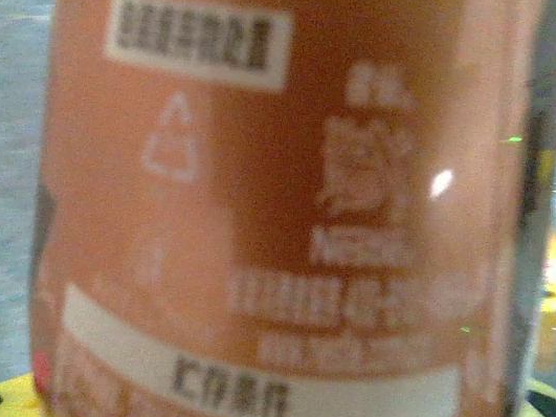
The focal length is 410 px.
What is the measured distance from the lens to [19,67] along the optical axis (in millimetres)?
344

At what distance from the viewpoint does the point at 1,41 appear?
35.0 centimetres

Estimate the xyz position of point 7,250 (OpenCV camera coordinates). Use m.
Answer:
(-0.199, 0.031, 0.291)

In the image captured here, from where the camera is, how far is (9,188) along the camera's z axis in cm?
30.7

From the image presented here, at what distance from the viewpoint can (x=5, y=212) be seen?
0.984 feet

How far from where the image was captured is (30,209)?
1.000 ft

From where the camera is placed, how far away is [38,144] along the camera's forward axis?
0.324m

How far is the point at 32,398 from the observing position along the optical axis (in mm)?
62

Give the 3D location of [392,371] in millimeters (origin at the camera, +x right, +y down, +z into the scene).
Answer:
(13, 18, 47)

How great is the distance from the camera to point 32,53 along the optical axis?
353 millimetres

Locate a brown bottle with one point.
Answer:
(278, 193)

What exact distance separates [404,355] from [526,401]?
0.086ft
